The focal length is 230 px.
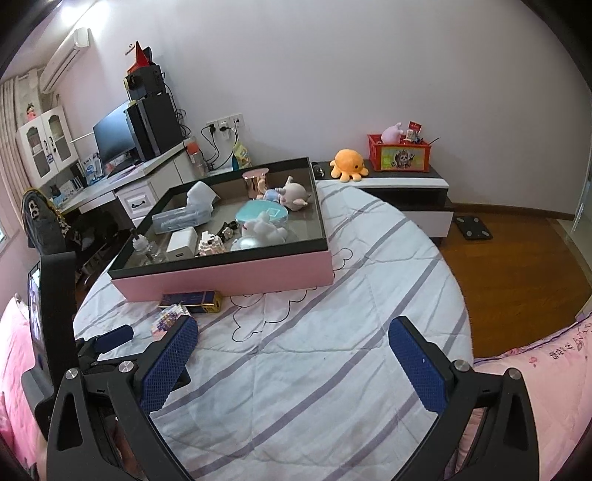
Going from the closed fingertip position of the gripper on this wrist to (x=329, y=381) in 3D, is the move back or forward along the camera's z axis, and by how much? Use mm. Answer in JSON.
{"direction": "forward", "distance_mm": 27}

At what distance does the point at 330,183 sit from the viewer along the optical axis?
404 mm

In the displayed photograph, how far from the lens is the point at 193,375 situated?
0.175 metres

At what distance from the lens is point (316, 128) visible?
118.9 cm

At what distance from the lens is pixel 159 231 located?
324 millimetres

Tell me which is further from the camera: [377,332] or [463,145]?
[463,145]

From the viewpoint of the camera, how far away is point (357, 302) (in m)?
0.207

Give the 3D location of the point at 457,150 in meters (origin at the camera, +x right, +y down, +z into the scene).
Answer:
(1.081, -0.676, 1.089)

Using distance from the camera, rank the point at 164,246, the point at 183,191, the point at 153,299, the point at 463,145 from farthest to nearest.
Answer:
1. the point at 463,145
2. the point at 183,191
3. the point at 164,246
4. the point at 153,299

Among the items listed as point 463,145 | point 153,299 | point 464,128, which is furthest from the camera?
point 463,145

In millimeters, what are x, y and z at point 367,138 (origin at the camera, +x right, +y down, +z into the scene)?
(450, -688, 1182)

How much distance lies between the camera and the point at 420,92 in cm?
91.5

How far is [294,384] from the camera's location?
0.159 metres

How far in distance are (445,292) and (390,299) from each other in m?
0.062

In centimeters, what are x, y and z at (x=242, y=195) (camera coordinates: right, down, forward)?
(-9.2, -10.7, 40.8)

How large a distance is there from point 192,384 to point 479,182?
1882mm

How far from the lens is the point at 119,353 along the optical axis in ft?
0.637

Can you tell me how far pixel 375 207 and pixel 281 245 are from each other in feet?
0.610

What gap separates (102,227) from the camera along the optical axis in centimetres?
133.7

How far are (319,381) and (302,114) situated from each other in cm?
133.7

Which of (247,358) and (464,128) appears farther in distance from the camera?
(464,128)

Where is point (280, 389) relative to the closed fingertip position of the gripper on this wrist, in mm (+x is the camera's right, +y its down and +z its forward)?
(-10, 70, 28)

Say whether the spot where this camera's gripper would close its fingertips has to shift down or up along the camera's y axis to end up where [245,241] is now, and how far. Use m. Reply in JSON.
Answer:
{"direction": "up", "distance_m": 0.049}

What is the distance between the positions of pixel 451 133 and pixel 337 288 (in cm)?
148.0

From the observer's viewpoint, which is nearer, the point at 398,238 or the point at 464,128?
the point at 398,238

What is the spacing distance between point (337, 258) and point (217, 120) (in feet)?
4.488

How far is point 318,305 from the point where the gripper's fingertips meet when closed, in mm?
89
